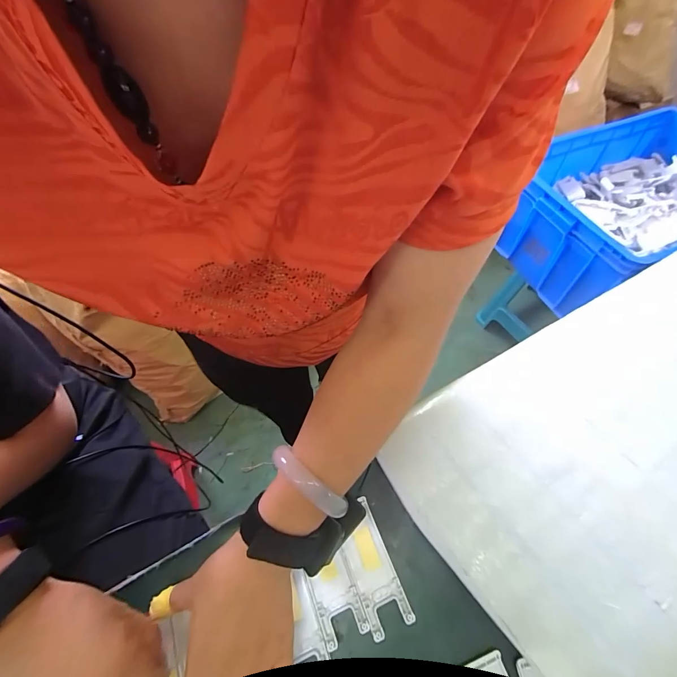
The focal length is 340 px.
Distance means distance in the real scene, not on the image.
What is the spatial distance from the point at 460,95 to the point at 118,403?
70.1 centimetres

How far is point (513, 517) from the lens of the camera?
0.33 metres

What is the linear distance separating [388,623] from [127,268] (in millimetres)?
354

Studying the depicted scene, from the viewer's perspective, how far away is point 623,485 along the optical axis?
34.3 centimetres

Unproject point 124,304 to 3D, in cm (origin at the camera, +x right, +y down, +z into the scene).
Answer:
(-13.8, -2.2, 21.8)

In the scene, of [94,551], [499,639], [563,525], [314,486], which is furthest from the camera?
[94,551]

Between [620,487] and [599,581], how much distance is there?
0.300 ft

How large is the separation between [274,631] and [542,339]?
444 millimetres

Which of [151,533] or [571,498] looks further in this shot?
[151,533]

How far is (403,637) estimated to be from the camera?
294 millimetres

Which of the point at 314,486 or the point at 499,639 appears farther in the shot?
the point at 499,639

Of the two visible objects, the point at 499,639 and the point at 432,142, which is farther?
the point at 499,639

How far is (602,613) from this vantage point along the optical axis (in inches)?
11.52

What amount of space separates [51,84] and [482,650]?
459 millimetres

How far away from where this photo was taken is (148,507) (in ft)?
1.69

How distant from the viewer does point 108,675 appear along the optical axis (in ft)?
0.71

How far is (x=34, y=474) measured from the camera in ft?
1.31

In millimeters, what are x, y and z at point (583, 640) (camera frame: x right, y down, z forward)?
(204, 252, 283)

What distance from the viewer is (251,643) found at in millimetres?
251

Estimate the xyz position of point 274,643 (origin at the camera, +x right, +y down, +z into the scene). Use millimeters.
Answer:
(-49, 233, 259)

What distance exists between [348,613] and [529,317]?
108.0cm

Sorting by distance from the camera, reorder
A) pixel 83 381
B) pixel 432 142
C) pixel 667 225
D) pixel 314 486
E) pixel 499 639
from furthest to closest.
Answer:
pixel 667 225
pixel 83 381
pixel 499 639
pixel 314 486
pixel 432 142

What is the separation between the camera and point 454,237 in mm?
189
